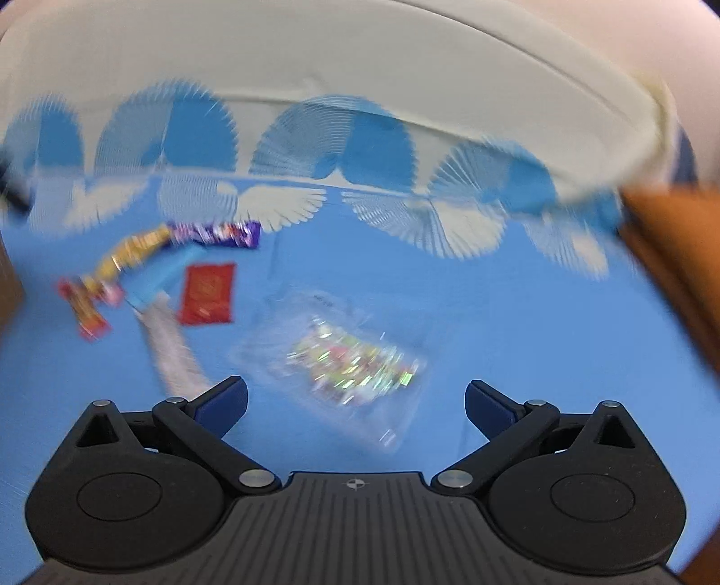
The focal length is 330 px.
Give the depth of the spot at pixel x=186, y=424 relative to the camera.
Around 7.5cm.

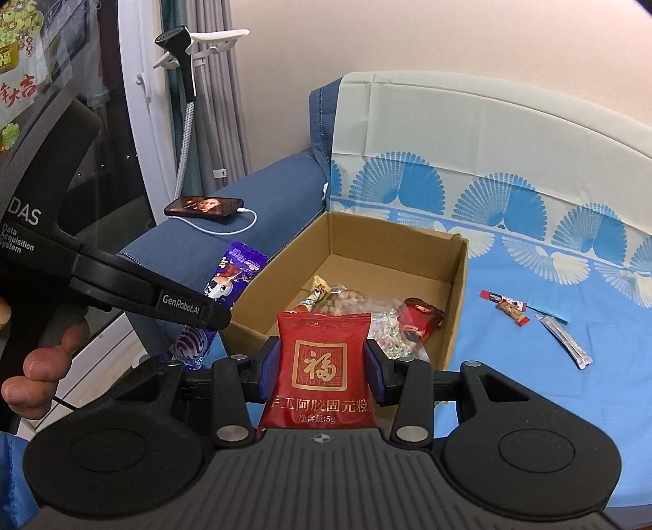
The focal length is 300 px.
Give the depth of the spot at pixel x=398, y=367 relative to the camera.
Around 9.4cm.

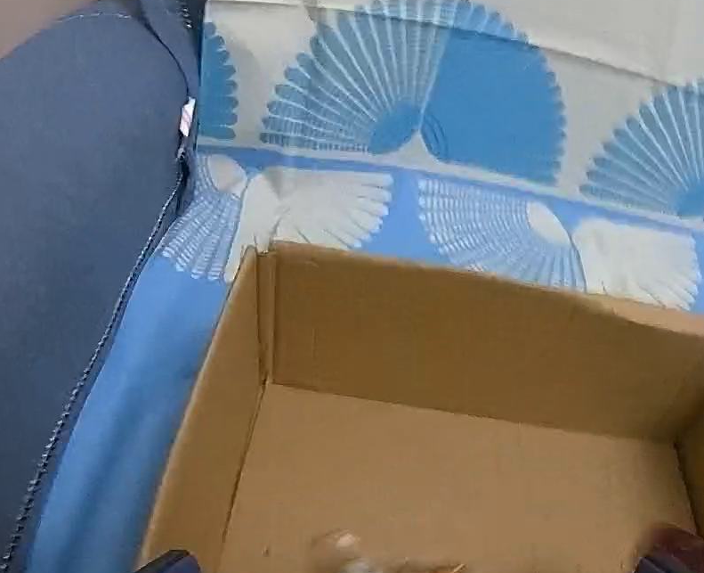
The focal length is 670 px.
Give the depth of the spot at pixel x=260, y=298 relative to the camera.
Around 35.1cm.

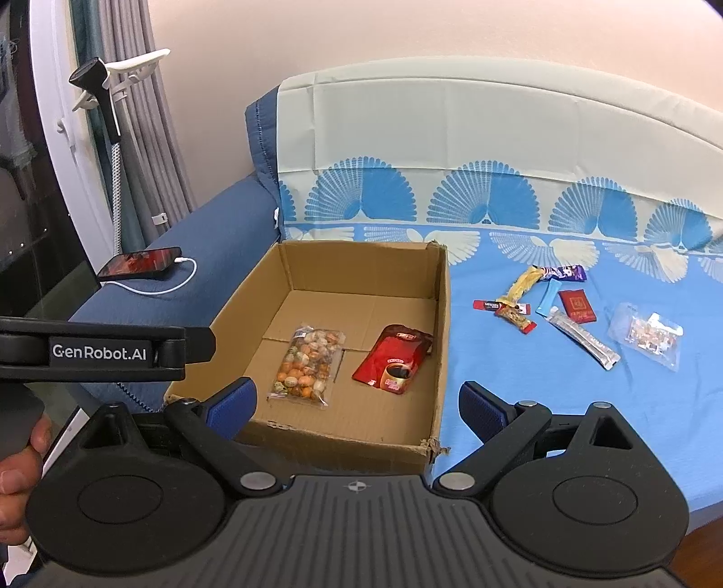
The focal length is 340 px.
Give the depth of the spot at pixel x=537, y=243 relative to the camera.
Around 70.3cm.

